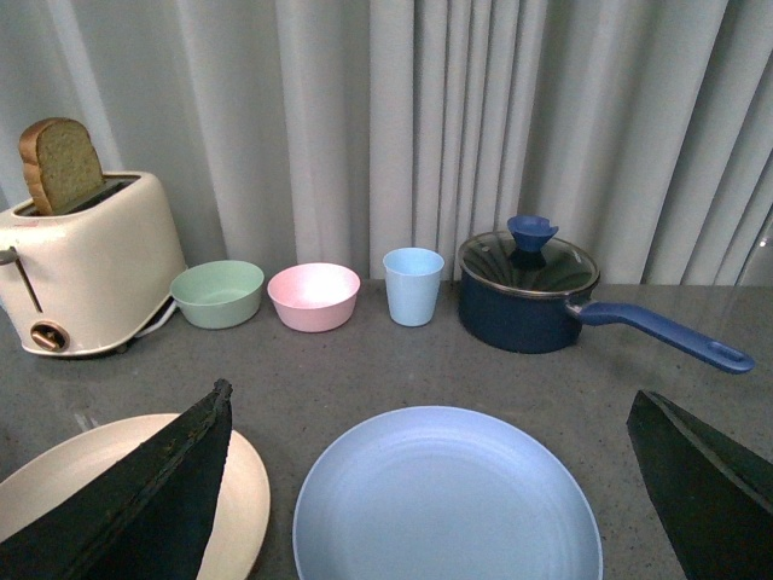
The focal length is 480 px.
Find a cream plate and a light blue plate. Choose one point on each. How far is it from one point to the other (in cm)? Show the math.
Cream plate: pixel (248, 500), depth ≈ 37.4 cm
Light blue plate: pixel (447, 509), depth ≈ 38.5 cm
Difference in the image plane ≈ 15.8 cm
Depth difference = 38.5 - 37.4 = 1.1 cm
Distance = sqrt(difference in the image plane^2 + depth difference^2) = sqrt(15.8^2 + 1.1^2) = 15.8 cm
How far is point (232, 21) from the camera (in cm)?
56.5
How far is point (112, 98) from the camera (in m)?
0.599
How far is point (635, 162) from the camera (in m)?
0.634
